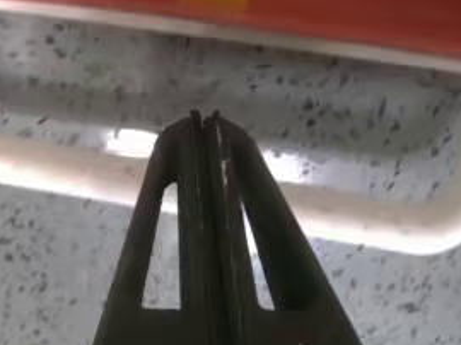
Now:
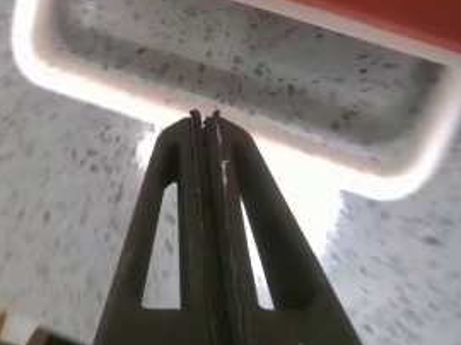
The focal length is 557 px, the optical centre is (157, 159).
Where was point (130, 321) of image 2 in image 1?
on the gripper
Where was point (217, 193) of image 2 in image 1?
on the gripper
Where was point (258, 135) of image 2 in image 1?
hidden
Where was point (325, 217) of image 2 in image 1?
hidden
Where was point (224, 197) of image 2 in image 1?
on the gripper
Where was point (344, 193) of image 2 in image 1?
hidden
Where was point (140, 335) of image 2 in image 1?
on the gripper
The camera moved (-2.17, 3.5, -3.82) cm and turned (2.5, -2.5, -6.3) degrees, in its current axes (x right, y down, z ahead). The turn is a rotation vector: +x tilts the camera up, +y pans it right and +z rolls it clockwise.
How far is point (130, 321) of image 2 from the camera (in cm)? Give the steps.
Same point in image 1: it moves with the camera, so can't triangulate
Depth by eye ≈ 7.7 cm
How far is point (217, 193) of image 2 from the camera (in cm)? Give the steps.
Same point in image 1: it moves with the camera, so can't triangulate
Depth by eye ≈ 9.7 cm
